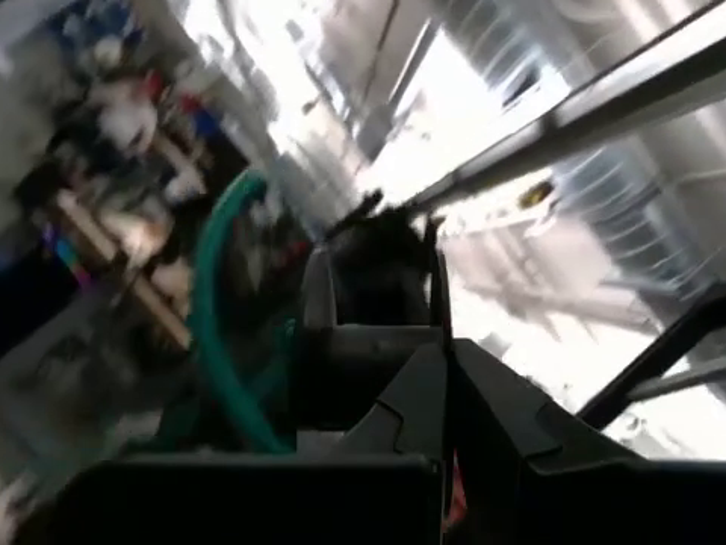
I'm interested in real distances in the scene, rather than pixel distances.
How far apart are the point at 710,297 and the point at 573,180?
2168 mm

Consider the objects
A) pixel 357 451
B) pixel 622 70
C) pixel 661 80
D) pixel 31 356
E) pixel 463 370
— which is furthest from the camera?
pixel 31 356

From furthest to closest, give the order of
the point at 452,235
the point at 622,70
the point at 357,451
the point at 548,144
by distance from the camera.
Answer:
the point at 452,235 → the point at 548,144 → the point at 622,70 → the point at 357,451

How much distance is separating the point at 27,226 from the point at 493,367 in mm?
2783

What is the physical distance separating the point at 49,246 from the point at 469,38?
7.524ft

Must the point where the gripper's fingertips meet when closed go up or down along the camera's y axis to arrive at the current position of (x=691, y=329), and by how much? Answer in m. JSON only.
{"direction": "down", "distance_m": 0.065}

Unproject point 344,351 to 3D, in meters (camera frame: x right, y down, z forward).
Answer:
(-0.004, 0.020, 0.122)

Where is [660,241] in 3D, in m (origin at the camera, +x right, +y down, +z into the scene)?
(1.593, -0.166, 2.510)

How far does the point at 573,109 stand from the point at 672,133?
1038 millimetres

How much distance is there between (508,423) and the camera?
6.5 cm

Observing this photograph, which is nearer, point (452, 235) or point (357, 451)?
point (357, 451)

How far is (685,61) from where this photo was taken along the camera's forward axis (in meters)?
1.129

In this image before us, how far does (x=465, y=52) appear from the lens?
265.7 cm

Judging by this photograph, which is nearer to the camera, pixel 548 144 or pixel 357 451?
pixel 357 451

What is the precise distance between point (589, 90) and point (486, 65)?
112.5 cm

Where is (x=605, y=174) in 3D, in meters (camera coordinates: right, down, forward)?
(1.294, -0.519, 2.523)

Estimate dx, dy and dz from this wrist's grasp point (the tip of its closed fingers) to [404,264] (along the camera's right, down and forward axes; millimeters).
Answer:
(10, -25, 210)

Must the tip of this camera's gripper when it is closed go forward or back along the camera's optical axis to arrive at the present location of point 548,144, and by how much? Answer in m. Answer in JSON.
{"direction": "forward", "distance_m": 1.845}

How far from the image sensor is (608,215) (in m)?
2.636

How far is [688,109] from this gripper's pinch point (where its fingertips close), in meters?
1.514

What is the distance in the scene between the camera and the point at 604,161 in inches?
98.42

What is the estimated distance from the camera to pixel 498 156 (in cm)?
245.1

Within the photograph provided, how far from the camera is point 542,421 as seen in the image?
6.5 centimetres

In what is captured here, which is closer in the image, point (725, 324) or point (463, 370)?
point (463, 370)

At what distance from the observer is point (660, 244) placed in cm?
251.9

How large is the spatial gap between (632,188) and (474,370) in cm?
281.8

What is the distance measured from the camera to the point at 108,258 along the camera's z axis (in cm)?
211.9
